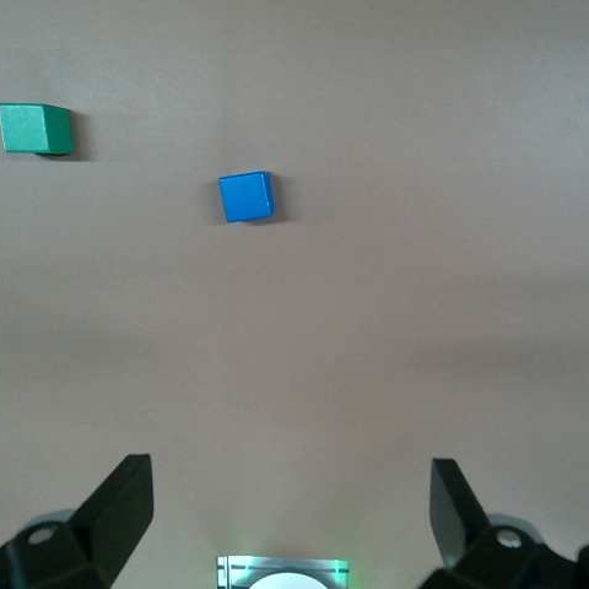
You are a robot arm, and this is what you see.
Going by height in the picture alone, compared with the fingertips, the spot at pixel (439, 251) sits higher.
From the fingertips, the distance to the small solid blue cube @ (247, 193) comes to 40.2 cm.
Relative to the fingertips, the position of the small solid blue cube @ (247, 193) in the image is higher.
